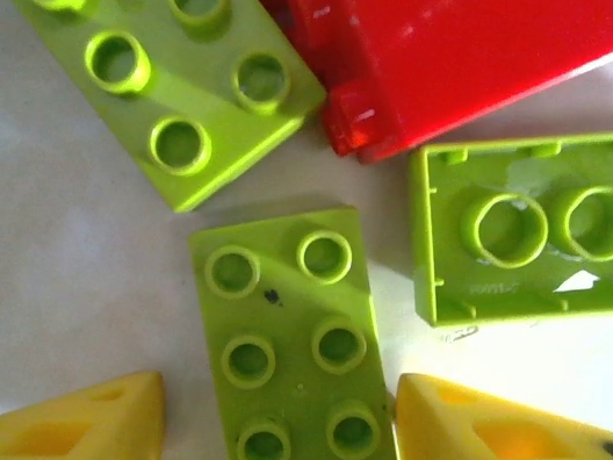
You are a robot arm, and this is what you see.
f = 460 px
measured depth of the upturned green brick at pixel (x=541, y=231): 8.2 centimeters.
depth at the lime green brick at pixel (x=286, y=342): 8.3 centimeters.
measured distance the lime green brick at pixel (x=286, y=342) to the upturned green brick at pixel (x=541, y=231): 4.9 centimeters.
